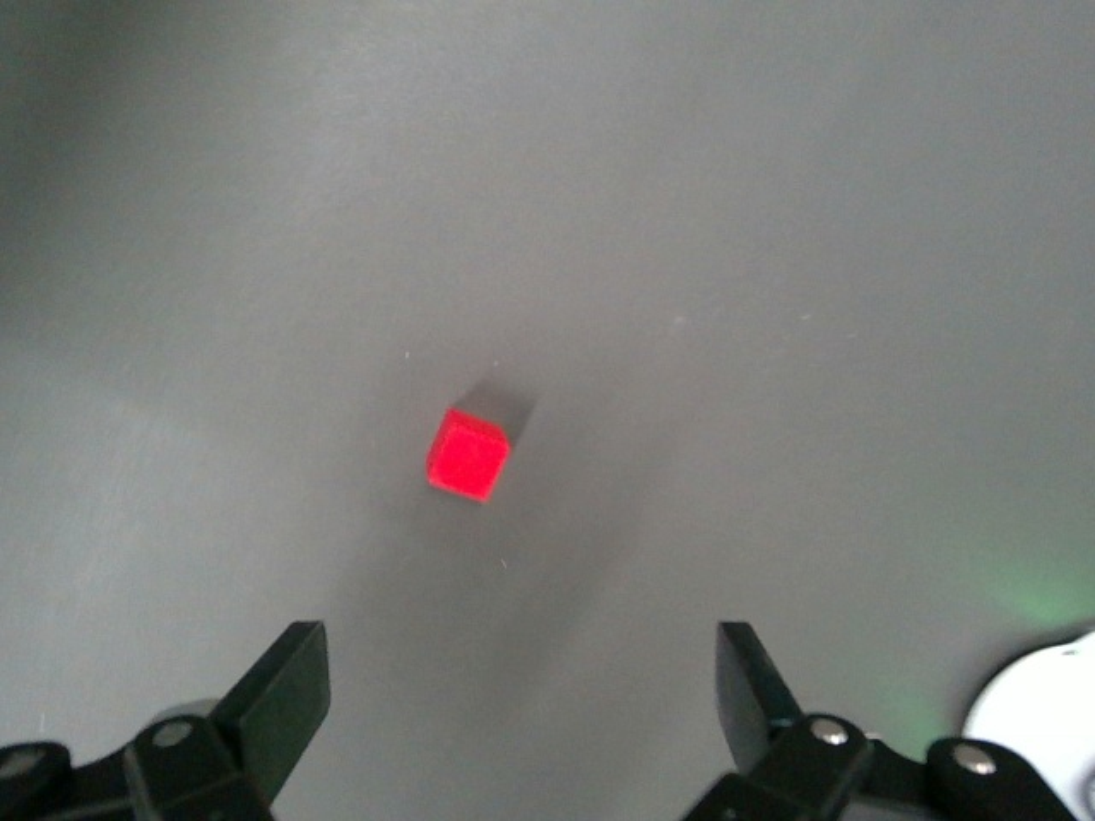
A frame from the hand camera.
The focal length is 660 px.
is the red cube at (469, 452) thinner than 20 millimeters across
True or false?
False.
